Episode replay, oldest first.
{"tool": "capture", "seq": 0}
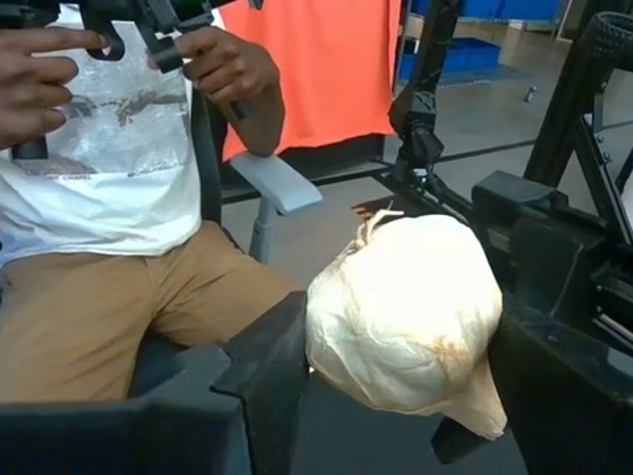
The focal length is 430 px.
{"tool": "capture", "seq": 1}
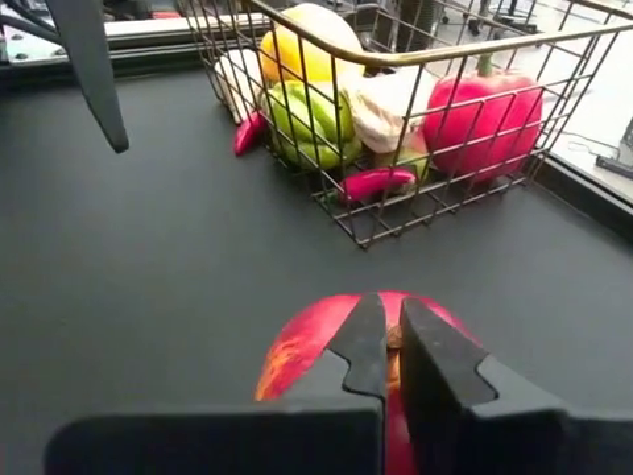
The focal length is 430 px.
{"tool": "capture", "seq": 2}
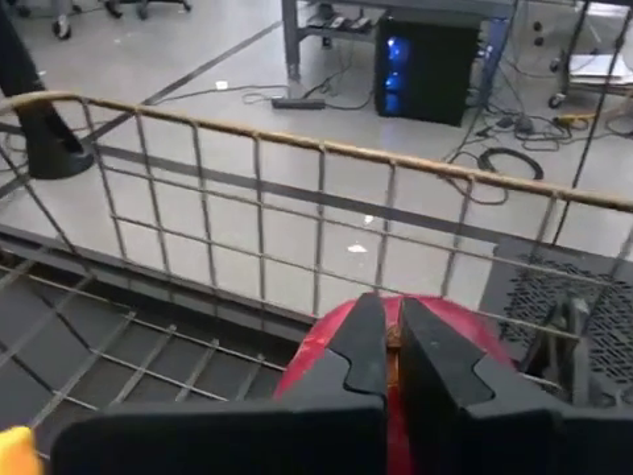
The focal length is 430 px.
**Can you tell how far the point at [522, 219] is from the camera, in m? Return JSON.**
{"result_m": 1.695}

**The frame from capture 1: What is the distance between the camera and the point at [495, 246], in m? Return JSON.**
{"result_m": 0.273}

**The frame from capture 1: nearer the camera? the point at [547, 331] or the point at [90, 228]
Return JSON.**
{"result": "point at [547, 331]"}

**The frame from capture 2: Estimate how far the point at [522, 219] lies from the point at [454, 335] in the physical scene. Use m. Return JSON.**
{"result_m": 1.816}

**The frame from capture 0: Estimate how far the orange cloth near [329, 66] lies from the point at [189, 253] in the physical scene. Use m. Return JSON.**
{"result_m": 1.964}

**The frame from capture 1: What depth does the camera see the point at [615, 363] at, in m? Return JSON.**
{"result_m": 0.208}

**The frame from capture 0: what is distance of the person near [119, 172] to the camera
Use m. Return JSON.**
{"result_m": 0.733}

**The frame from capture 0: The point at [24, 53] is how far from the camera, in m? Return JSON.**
{"result_m": 0.408}

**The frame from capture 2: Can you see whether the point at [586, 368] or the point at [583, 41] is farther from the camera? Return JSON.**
{"result": "point at [583, 41]"}

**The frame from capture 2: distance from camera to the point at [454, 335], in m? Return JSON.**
{"result_m": 0.080}

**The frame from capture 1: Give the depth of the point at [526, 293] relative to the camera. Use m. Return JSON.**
{"result_m": 0.243}

